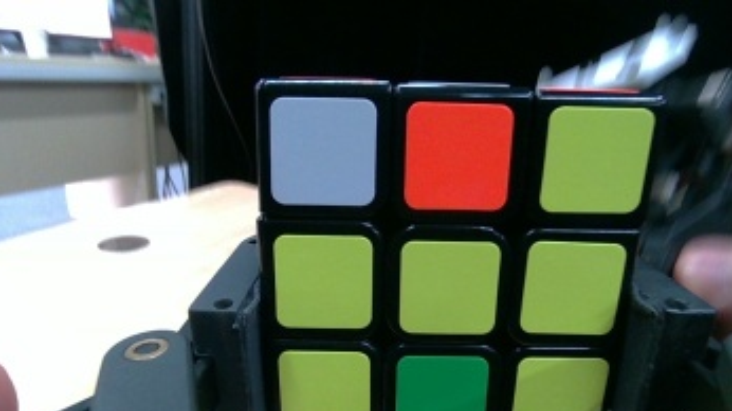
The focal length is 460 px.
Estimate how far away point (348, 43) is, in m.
1.293
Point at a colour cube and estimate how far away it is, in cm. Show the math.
Pixel: (455, 191)
Endpoints: (260, 256), (630, 267)
Apparent span = sqrt((630 - 260)^2 + (267 - 256)^2) = 370 px
Real span: about 6.3 cm
Distance from the camera = focal length * real span / apparent span = 460 * 6.3 / 370 = 7.8 cm
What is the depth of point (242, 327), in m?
0.073
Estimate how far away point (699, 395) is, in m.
0.069
